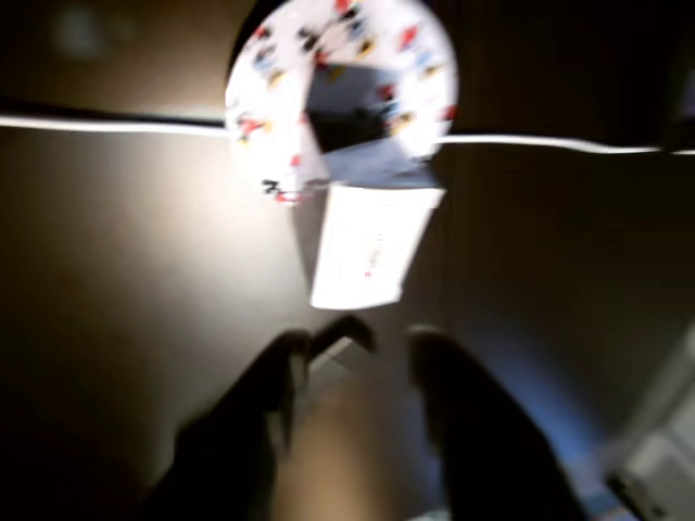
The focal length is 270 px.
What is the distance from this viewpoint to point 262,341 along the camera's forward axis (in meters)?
0.248

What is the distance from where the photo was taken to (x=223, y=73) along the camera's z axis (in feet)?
0.538

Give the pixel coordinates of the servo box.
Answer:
[369, 244]

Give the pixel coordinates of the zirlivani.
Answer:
(326, 77)
